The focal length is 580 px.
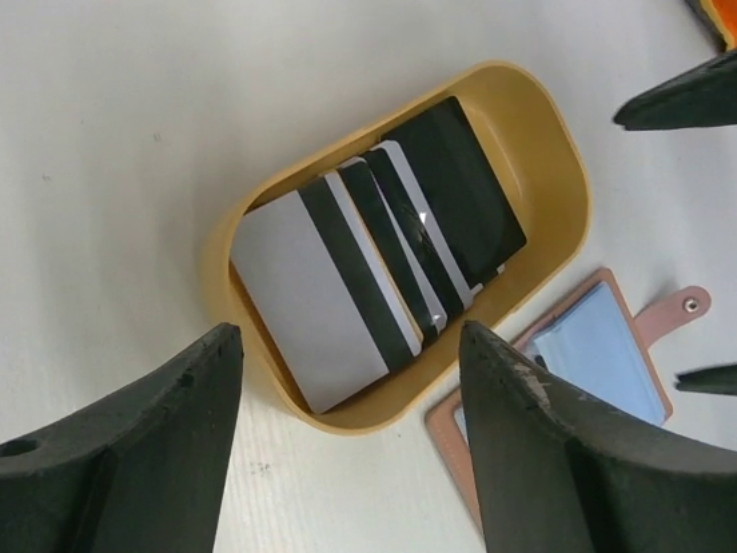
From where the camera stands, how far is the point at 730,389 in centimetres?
16.4

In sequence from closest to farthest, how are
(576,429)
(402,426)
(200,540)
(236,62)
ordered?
(576,429), (200,540), (236,62), (402,426)

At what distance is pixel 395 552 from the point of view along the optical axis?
265mm

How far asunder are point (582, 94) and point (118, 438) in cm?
35.2

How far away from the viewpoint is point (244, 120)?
24.3 centimetres

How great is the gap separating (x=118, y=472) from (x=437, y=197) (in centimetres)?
22.3

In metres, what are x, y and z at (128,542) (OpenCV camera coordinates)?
(-0.031, 0.034, 0.074)

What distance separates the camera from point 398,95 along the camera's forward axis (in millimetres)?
285

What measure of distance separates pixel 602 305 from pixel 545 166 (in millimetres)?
97

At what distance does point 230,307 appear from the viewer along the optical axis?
0.700 ft

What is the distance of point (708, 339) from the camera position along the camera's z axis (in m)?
0.404

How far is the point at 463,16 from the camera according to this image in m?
0.311

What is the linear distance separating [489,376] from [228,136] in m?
0.169

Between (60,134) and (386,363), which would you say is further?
(386,363)

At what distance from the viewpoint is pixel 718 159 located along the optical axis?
42.9 cm

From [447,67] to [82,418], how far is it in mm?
267

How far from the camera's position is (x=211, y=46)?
0.238 m

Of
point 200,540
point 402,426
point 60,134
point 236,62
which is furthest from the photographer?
point 402,426

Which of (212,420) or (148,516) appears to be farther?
(212,420)

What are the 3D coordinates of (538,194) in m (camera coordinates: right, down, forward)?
(0.090, -0.044, 0.306)

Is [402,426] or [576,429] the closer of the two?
[576,429]

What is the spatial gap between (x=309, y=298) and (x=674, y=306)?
26.0 centimetres

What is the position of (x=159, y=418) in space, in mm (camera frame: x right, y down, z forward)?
(-31, 21, 85)
